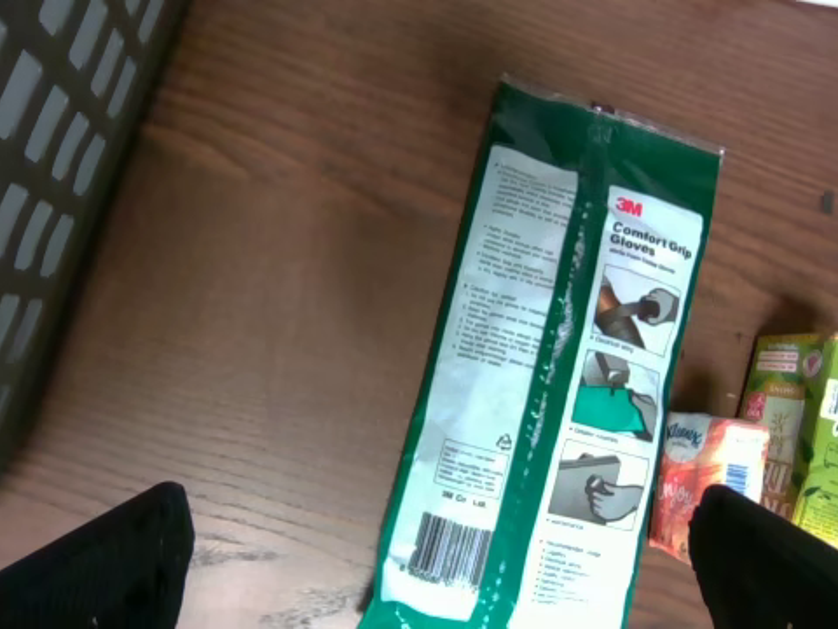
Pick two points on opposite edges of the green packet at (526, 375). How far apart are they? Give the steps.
Real size: about 13.3 cm
Edge pixels: (429, 353), (664, 407)
Size in pixels = sqrt((664 - 429)^2 + (407 - 353)^2) = 241 px
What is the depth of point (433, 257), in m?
0.307
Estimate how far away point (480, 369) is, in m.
0.290
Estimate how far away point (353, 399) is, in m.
0.294
